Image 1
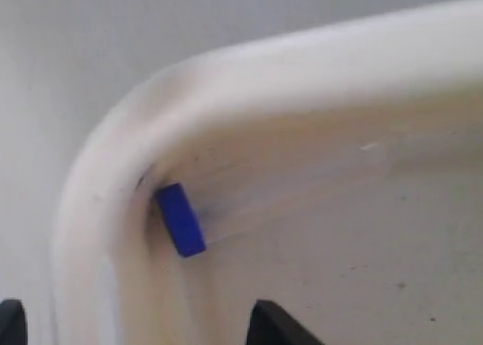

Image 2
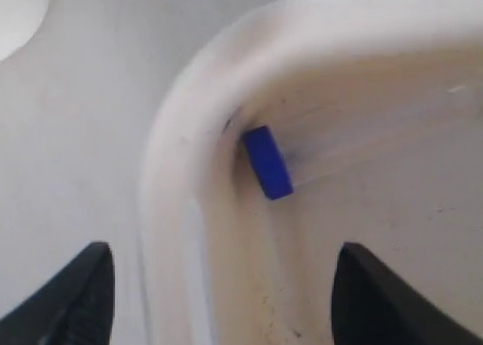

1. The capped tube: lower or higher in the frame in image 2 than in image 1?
higher
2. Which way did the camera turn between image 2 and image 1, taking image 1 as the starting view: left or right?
left
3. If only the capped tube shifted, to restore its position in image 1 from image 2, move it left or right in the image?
left
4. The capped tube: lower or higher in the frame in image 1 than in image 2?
lower
